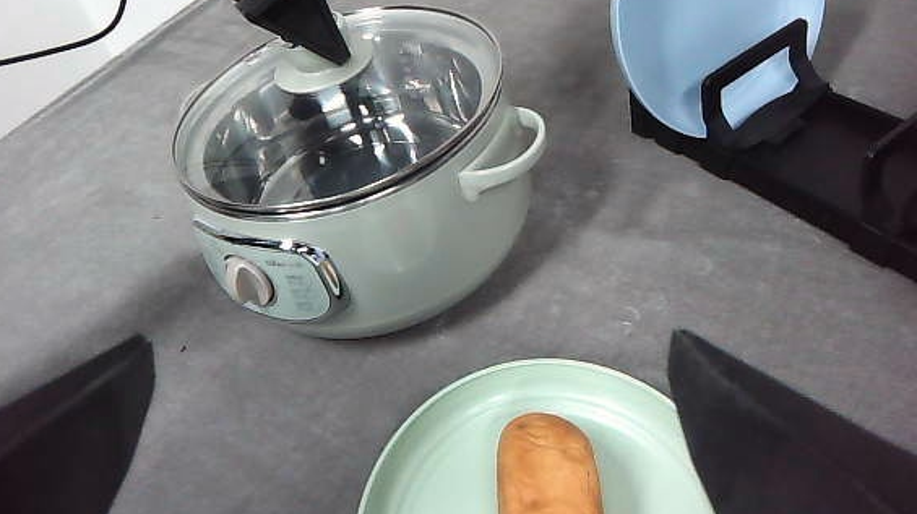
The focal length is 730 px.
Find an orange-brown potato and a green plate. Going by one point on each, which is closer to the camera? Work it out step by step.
Orange-brown potato: pixel (551, 503), depth ≈ 35.5 cm
Green plate: pixel (427, 511), depth ≈ 41.3 cm
Compare the depths: 35.5 < 41.3
Closer to the camera: orange-brown potato
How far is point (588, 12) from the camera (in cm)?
79.1
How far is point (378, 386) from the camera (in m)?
0.49
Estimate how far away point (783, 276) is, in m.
0.48
